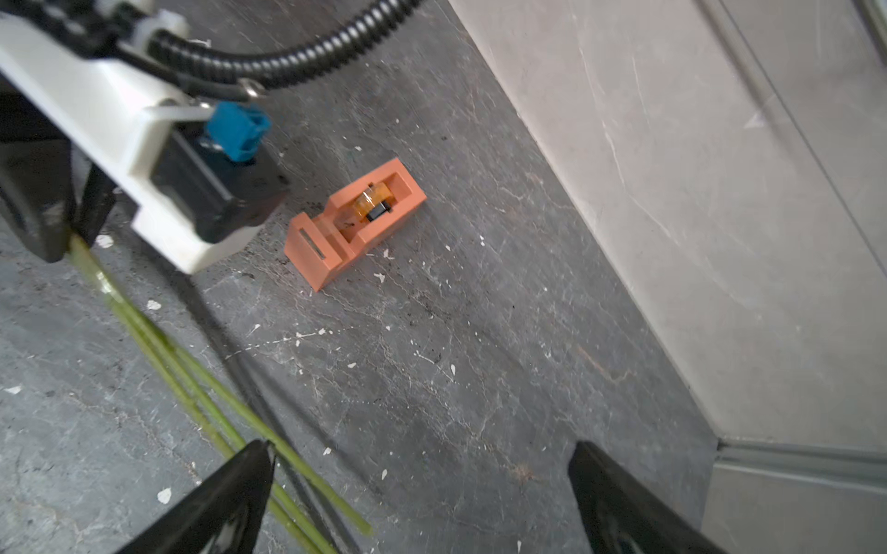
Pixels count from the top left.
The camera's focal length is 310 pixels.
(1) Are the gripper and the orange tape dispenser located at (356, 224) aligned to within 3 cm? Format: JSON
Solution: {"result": false}
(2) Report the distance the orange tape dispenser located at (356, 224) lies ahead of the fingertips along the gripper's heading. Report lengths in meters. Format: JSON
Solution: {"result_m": 0.178}
